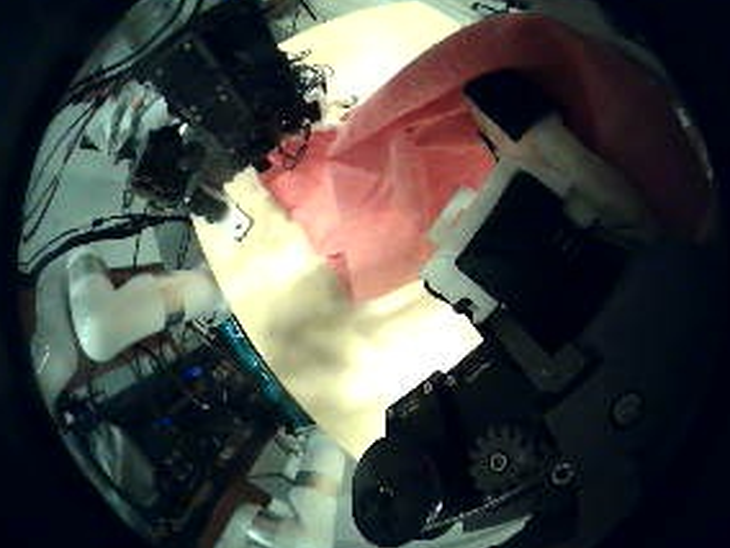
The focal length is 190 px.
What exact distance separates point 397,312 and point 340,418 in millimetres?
245

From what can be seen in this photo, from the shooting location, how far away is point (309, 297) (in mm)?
301

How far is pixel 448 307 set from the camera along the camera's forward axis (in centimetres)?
27.7

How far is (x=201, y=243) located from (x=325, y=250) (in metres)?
0.29

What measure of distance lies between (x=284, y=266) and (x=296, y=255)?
2.9 cm

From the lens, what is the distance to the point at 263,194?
29.1 cm

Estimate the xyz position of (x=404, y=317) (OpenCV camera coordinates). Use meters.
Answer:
(0.060, 0.067, 0.287)

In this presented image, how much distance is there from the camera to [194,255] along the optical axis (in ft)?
1.35

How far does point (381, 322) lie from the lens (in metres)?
0.29

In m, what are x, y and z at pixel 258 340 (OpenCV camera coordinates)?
(-0.198, 0.125, 0.324)

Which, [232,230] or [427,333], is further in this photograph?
[427,333]

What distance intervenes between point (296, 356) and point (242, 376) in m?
0.22

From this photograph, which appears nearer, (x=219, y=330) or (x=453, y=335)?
(x=453, y=335)

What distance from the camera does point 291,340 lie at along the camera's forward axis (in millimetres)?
315

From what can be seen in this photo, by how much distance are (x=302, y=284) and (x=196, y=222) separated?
279mm

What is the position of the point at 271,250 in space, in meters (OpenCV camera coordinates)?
(-0.155, -0.037, 0.300)

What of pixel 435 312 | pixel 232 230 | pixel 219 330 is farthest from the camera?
pixel 219 330

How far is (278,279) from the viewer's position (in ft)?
1.00

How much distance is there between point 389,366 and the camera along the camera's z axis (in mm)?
299

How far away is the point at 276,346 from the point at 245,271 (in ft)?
0.47

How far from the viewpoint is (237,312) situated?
1.061 feet

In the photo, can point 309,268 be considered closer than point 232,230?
No

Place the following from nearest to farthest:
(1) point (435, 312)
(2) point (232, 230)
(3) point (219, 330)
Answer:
(2) point (232, 230)
(1) point (435, 312)
(3) point (219, 330)
